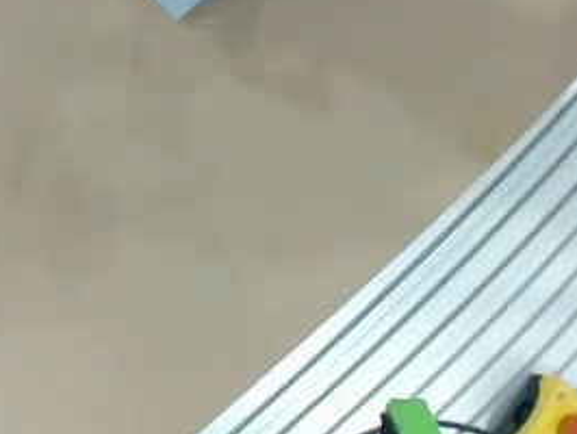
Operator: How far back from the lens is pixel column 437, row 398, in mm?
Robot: The camera is 710 millimeters from pixel column 437, row 398.
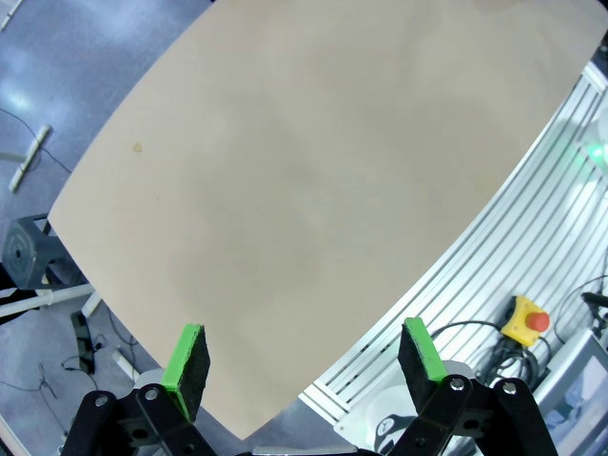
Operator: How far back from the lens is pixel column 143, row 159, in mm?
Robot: The camera is 562 millimeters from pixel column 143, row 159.
